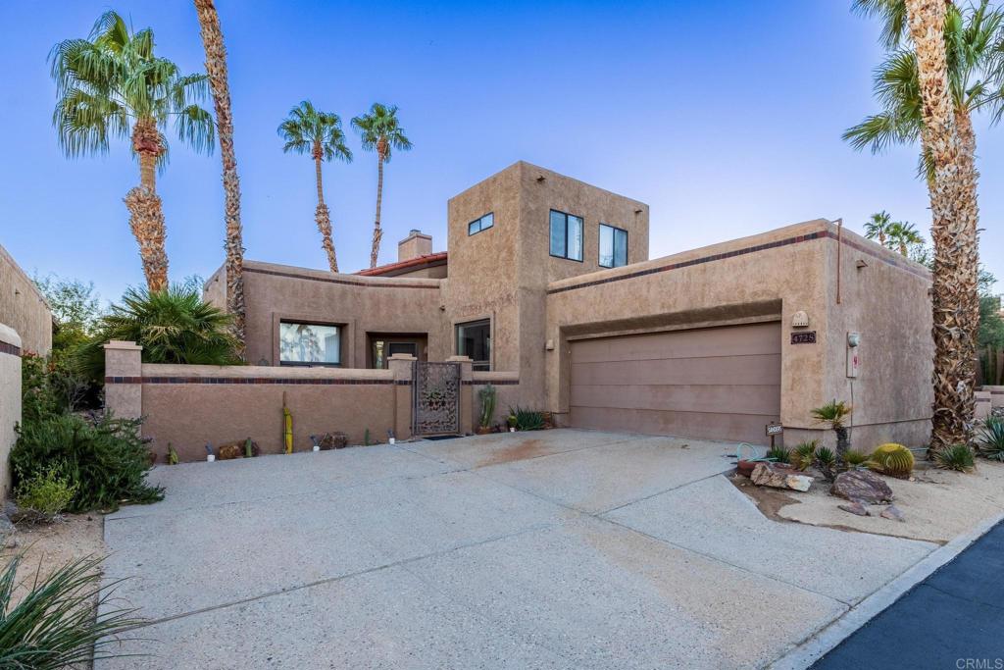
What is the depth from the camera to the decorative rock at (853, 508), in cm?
602.7
